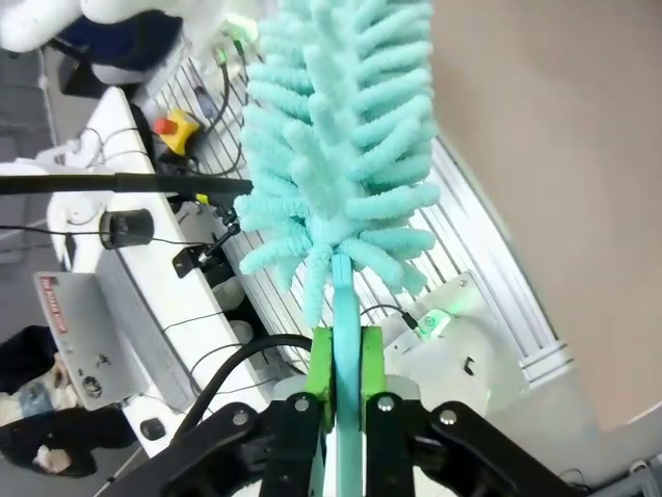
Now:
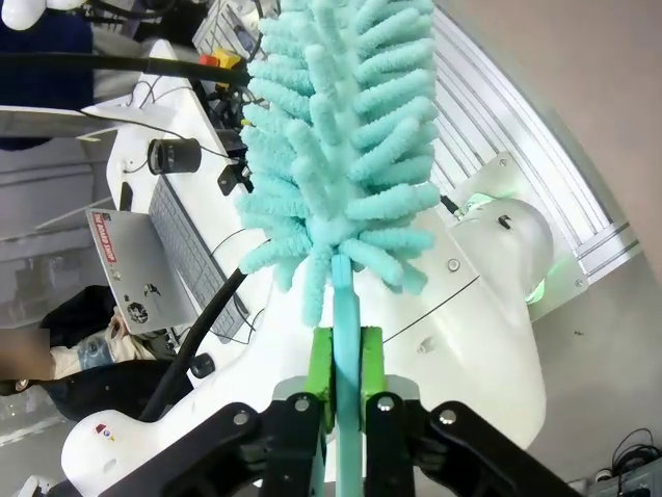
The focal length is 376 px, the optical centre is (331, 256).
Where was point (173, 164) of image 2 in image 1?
[125, 237]
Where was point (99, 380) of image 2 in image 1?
[41, 427]
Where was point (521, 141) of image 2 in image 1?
[482, 263]
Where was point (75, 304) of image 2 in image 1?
[14, 345]
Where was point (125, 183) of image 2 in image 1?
[69, 235]
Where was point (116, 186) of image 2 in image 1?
[60, 238]
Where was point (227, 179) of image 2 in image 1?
[182, 262]
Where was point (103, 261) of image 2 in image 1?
[54, 333]
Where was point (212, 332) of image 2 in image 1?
[164, 403]
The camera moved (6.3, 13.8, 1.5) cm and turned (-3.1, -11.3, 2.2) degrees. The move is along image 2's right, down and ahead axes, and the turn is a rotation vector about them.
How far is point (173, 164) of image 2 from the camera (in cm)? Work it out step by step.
In image 1: (125, 237)
Lens distortion: too large to triangulate
Depth by eye ≈ 75.4 cm
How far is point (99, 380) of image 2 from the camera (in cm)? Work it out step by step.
In image 1: (41, 427)
Lens distortion: too large to triangulate
Depth by eye ≈ 122.2 cm
